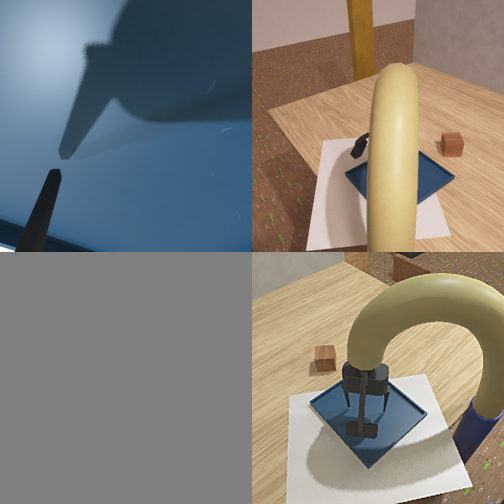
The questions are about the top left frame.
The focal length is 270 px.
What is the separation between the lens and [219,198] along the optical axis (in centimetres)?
16.0

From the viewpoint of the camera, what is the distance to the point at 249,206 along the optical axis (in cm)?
16.5

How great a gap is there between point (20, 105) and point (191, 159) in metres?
0.09

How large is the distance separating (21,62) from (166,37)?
0.181ft

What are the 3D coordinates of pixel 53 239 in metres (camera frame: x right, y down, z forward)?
(-0.051, 0.080, 0.193)

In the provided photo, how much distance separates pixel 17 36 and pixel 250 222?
0.17 m

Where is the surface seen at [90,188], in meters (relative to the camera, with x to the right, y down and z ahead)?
(-0.020, 0.036, 0.155)

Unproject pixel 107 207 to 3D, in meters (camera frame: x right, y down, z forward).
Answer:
(-0.011, 0.050, 0.167)

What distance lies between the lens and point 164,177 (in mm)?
147

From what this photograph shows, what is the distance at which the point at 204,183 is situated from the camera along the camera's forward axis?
0.495ft

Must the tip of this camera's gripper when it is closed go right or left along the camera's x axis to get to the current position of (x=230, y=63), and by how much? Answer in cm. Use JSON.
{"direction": "right", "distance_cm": 2.4}

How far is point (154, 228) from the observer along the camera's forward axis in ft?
0.60

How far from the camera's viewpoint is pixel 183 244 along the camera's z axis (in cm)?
19.8

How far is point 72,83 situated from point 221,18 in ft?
0.20

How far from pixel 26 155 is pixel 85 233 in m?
0.08

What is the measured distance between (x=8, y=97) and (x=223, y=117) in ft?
0.30

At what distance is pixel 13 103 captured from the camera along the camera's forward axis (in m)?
0.12

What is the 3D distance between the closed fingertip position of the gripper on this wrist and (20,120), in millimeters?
69

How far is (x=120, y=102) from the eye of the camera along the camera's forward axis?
0.12 m

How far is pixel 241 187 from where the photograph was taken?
15.3 centimetres
